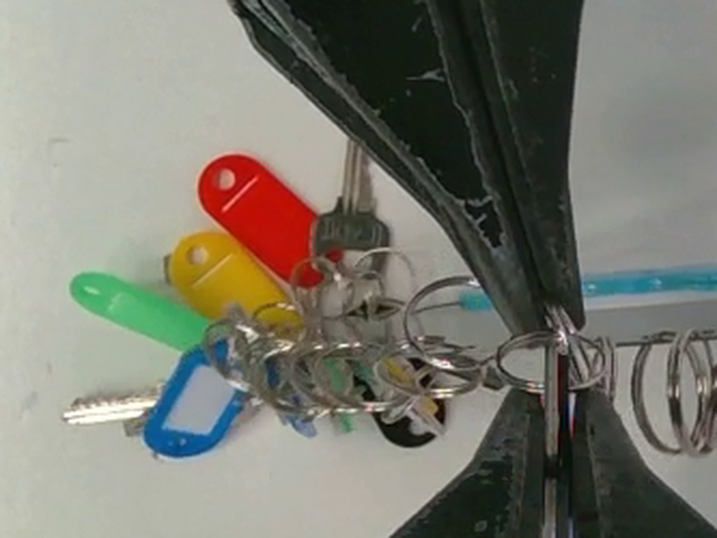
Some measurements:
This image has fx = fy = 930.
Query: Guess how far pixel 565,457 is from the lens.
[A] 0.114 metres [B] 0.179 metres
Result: [A]
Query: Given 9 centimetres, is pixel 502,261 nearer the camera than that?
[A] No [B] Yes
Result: [A]
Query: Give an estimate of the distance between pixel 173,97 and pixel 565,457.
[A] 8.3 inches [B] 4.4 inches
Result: [A]
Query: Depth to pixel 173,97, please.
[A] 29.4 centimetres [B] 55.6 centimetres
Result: [A]
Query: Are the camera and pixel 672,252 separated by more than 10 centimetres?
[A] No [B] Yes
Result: [B]
